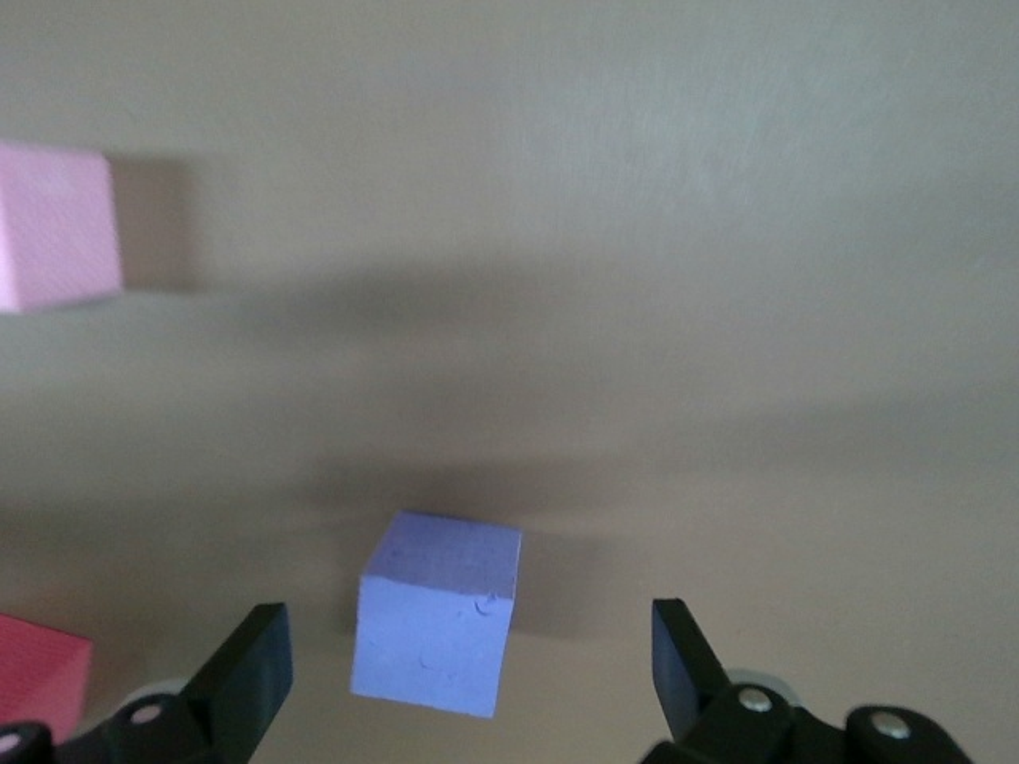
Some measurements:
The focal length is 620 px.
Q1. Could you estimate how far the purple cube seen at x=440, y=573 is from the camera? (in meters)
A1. The purple cube seen at x=440, y=573 sits about 0.254 meters away.

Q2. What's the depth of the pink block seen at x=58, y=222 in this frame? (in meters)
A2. Approximately 0.242 meters.

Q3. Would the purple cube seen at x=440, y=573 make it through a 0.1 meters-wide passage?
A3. yes

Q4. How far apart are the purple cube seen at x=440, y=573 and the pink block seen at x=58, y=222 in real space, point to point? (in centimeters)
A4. Somewhere around 20.7 centimeters.

